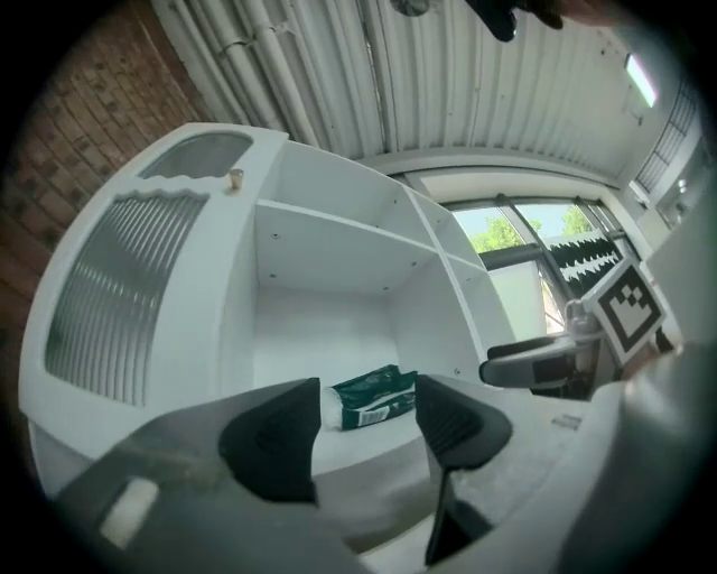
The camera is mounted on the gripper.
Q1. Is distance camera to the spot at (469, 235) smaller than 570 mm? Write 1 for yes and 0 for no.
A1. 0

Q2. Depth order question: does the spot at (391, 233) come after the spot at (399, 157) going away from the camera? Write 1 for yes and 0 for no.
A2. 0

Q3. Looking at this photo, would you say the spot at (515, 312) is nearer to the camera than the spot at (231, 320)? Write 1 for yes and 0 for no.
A3. 0

Q4. closer to camera: the spot at (273, 348) or the spot at (345, 419)?
A4. the spot at (345, 419)

